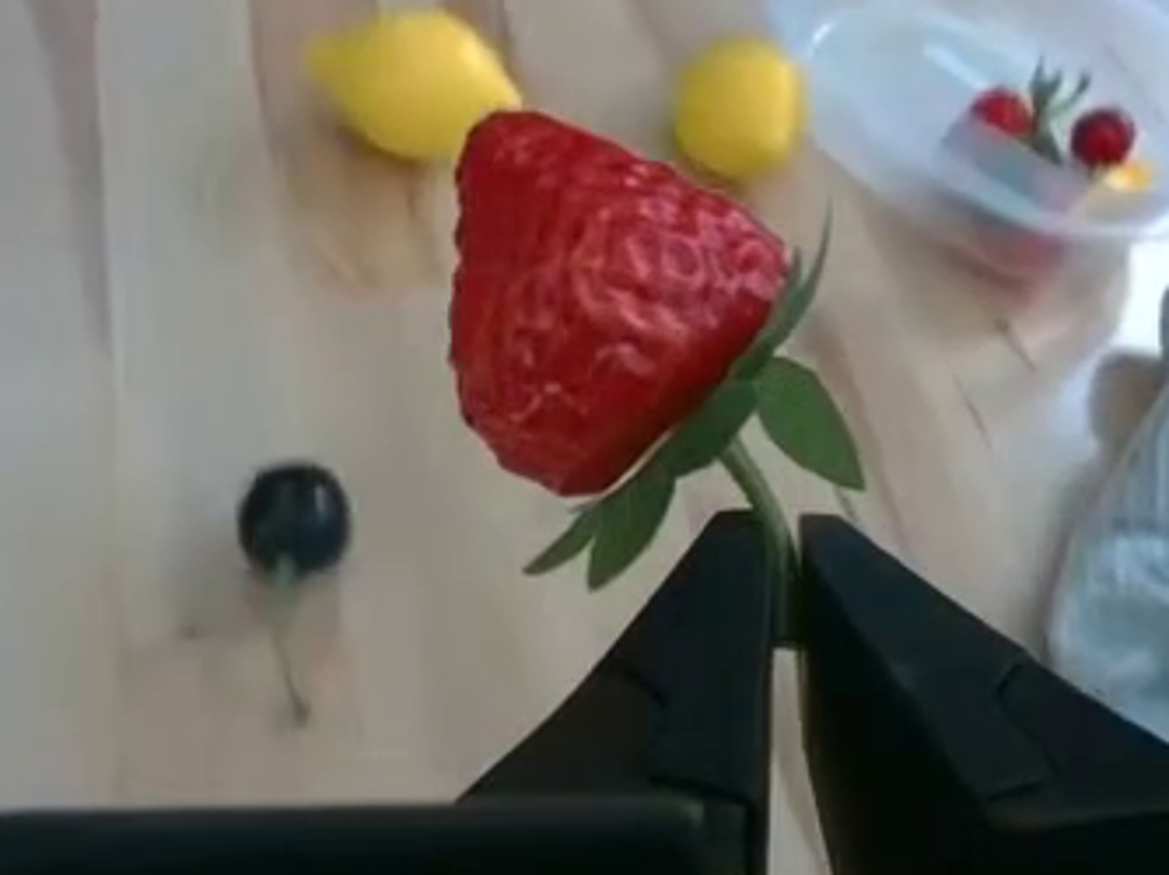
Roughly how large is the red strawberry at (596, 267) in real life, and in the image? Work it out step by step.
Actual span ≈ 3.5 cm
Opposite edges: (501, 460), (649, 163)
Span in pixels = √((649 - 501)² + (460 - 163)²) = 332 px
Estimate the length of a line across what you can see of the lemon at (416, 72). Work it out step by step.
Actual span ≈ 4.4 cm
Opposite edges: (351, 124), (472, 29)
Span in pixels = √((472 - 351)² + (124 - 29)²) = 154 px
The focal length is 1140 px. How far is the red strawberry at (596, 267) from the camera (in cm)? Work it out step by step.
Depth = focal length × actual span / span in pixels = 1140 × 3.5 / 332 = 12.0 cm
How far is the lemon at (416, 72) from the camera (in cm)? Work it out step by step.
Depth = focal length × actual span / span in pixels = 1140 × 4.4 / 154 = 32.6 cm
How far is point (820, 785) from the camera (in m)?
0.092
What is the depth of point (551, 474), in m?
0.120
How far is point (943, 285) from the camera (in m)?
0.371
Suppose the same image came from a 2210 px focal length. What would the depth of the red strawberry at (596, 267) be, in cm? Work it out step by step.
Depth = focal length × actual span / span in pixels = 2210 × 3.5 / 332 = 23.3 cm
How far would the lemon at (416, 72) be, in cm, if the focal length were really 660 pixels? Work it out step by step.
Depth = focal length × actual span / span in pixels = 660 × 4.4 / 154 = 18.9 cm
